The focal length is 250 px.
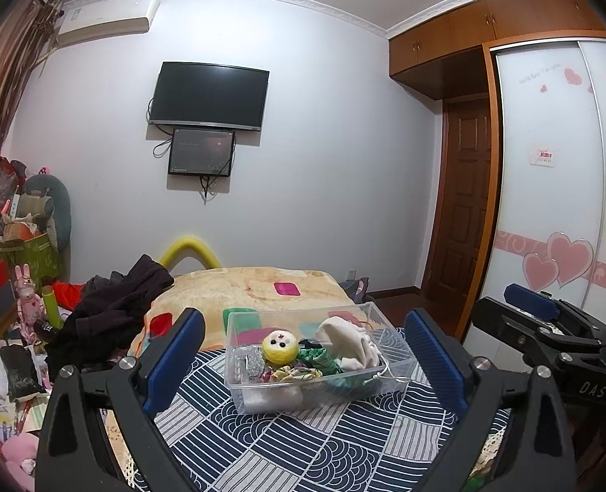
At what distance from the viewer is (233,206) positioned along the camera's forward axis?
1579 millimetres

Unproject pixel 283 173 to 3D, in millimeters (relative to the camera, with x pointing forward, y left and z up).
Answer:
(1646, 132, 489)

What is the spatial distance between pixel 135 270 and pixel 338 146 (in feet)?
5.074

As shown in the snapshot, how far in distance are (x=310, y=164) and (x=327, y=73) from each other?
0.748m

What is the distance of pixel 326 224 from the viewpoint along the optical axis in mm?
1868

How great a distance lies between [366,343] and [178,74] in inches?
66.34

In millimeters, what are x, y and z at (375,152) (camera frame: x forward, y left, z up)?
(1876, -586, 757)

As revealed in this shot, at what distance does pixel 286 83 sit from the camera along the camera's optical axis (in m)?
1.479

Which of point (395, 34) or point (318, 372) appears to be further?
point (395, 34)

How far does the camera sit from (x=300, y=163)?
1672 millimetres

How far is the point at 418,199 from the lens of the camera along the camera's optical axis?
7.150 ft

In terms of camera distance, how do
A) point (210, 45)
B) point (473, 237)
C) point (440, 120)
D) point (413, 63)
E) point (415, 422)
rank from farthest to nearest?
1. point (440, 120)
2. point (473, 237)
3. point (413, 63)
4. point (210, 45)
5. point (415, 422)

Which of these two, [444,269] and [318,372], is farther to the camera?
[444,269]

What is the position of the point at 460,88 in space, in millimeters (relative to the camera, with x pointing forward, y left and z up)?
(1563, -1383, 1379)

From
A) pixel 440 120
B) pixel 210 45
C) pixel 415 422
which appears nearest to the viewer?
pixel 415 422

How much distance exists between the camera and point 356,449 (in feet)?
0.752

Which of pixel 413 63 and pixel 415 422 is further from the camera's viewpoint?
pixel 413 63

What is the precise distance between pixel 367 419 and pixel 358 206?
178.7cm

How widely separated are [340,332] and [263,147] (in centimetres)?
148.5

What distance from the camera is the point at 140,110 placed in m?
1.170

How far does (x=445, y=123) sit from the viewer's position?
1.965m

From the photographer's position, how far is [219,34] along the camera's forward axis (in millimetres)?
1197

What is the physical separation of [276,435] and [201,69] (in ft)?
5.704
